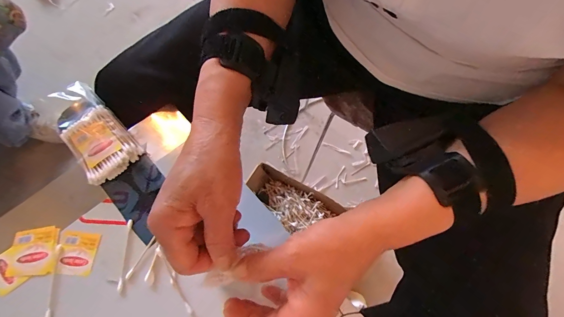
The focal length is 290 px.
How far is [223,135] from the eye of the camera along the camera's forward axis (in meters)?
0.215

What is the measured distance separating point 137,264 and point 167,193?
0.150 metres

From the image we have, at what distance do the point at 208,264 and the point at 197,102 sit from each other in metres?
0.126

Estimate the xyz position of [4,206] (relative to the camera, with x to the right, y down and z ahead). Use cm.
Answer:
(-78.0, 13.6, 81.4)

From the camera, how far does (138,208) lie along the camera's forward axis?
0.325m

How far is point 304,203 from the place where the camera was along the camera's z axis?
29.20 inches

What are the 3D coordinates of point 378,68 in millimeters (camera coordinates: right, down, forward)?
(97, -90, 292)

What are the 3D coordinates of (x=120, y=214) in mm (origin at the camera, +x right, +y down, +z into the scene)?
(-180, 62, 322)

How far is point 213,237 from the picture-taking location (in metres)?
0.208

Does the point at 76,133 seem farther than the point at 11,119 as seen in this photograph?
No

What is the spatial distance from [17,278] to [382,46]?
43.2 cm

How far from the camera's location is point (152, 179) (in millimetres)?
338

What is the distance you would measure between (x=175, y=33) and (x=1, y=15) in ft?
1.182

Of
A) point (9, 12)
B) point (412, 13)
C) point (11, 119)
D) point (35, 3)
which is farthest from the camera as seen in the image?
point (35, 3)

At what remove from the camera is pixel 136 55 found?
0.364 metres

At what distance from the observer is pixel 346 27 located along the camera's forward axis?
11.67 inches

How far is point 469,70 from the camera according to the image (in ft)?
0.830

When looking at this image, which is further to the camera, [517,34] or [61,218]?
[61,218]

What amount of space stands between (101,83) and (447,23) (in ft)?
1.240

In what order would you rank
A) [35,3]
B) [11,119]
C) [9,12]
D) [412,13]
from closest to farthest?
[412,13], [9,12], [11,119], [35,3]

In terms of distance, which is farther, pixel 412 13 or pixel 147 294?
pixel 147 294

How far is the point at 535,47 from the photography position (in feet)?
0.535
